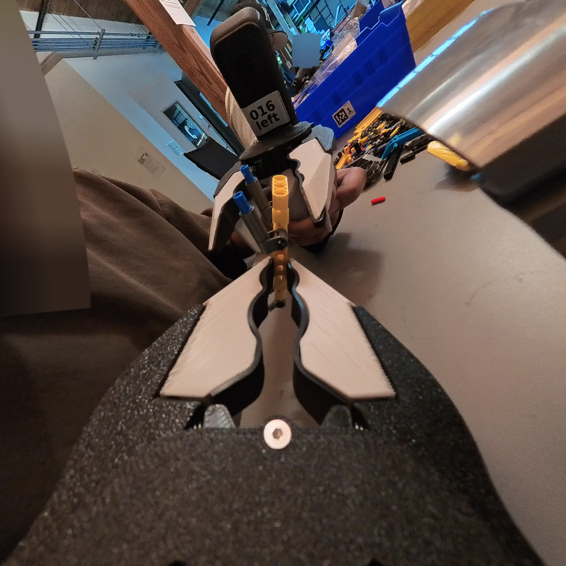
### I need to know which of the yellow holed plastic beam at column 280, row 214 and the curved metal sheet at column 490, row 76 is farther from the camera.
The yellow holed plastic beam is further.

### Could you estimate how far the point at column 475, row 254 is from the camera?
The camera is 155 millimeters from the point at column 475, row 254.

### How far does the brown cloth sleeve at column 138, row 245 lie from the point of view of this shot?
It's about 304 millimeters away.

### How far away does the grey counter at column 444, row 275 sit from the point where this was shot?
Looks like 162 millimeters.

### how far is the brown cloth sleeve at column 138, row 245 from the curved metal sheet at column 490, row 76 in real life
It's about 344 millimeters.

